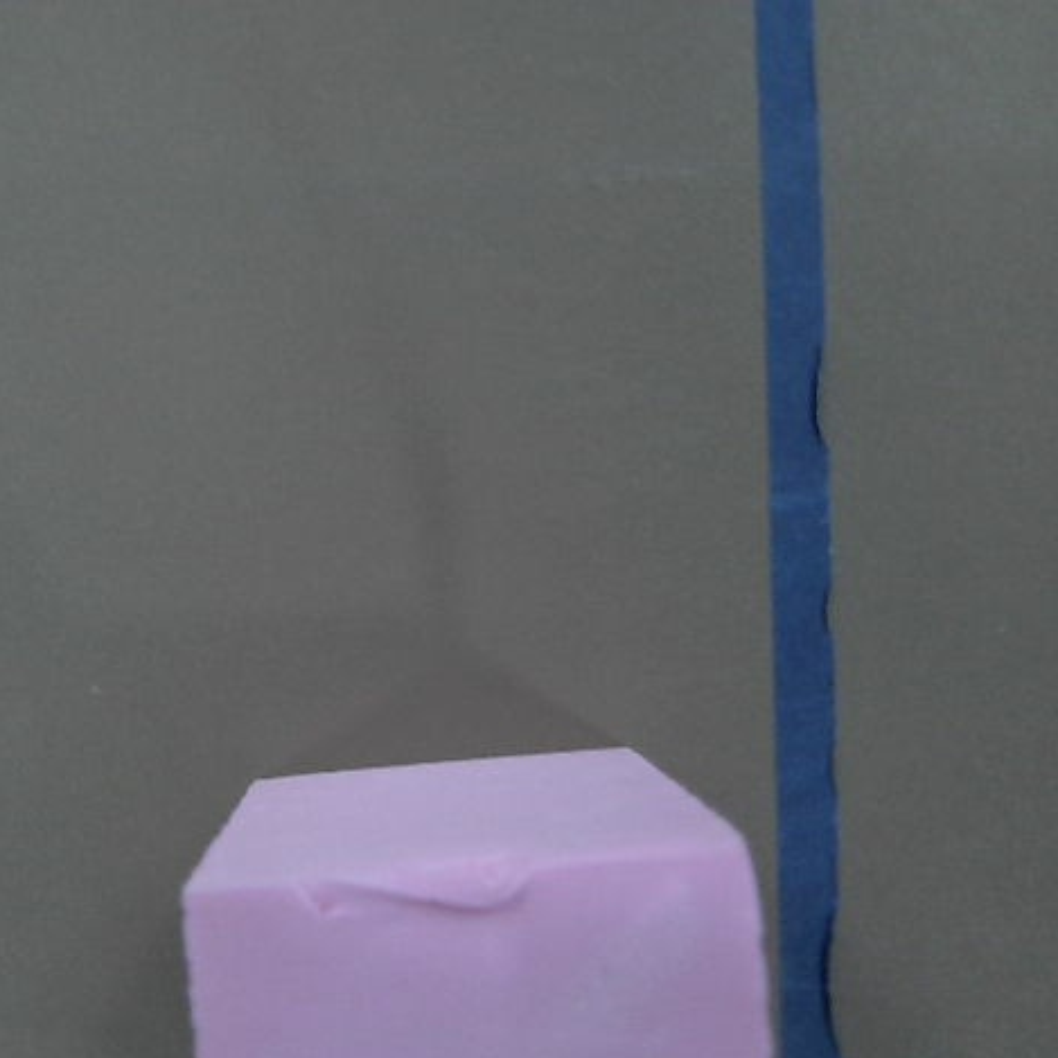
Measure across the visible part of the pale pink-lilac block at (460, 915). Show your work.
True size ≈ 6.1 cm
Edges: (183, 915), (763, 915)
Size in pixels = 763 - 183 = 580 px
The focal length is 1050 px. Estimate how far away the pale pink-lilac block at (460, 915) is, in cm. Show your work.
Depth = focal length × true size / size in pixels = 1050 × 6.1 / 580 = 11.0 cm
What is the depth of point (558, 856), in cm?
11.1
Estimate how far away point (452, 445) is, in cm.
17.5
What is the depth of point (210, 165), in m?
0.178
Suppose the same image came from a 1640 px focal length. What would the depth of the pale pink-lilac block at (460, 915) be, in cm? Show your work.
Depth = focal length × true size / size in pixels = 1640 × 6.1 / 580 = 17.2 cm
